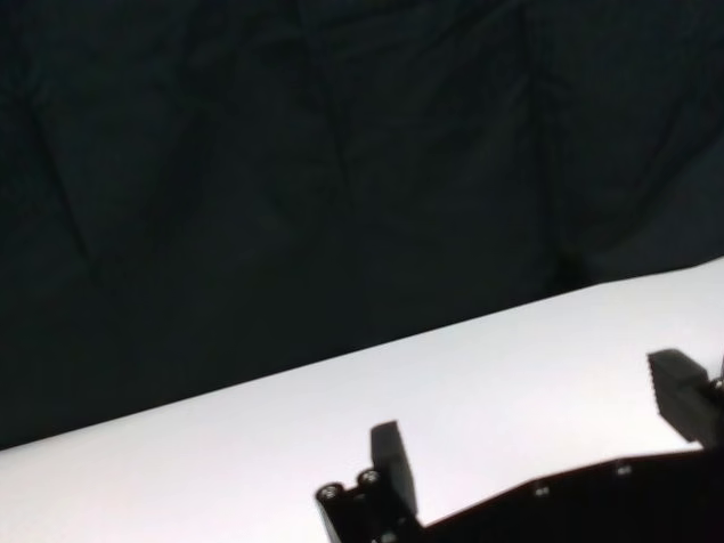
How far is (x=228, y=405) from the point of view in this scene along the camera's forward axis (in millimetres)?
569

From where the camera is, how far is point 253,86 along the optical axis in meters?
0.507

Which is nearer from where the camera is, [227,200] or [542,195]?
[227,200]

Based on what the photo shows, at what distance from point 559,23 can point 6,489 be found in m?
0.559

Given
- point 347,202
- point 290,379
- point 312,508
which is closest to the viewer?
point 312,508

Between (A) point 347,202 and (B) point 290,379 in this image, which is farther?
(B) point 290,379

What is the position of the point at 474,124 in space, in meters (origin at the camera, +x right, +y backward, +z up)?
(0.090, -0.550, 0.117)

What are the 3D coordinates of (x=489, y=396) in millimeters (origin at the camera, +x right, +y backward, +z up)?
(88, -469, -86)

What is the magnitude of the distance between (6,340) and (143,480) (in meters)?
0.173

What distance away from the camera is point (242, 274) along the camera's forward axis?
0.559m

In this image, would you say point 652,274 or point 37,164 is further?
point 652,274

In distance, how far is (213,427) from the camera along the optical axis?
537 mm

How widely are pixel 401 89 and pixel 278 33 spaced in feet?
0.324

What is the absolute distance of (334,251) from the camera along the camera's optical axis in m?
0.560

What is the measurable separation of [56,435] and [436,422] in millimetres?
345

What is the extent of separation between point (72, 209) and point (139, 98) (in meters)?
0.101

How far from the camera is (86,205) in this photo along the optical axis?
0.528 meters

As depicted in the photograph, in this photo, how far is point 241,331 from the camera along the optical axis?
57.8 cm

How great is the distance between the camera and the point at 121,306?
558 mm

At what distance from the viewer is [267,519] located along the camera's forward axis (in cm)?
40.4

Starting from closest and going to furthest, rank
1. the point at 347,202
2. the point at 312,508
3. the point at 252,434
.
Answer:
the point at 312,508 → the point at 252,434 → the point at 347,202

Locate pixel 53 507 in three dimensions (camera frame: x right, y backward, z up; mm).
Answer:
(-218, -490, -167)

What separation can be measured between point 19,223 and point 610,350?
448mm
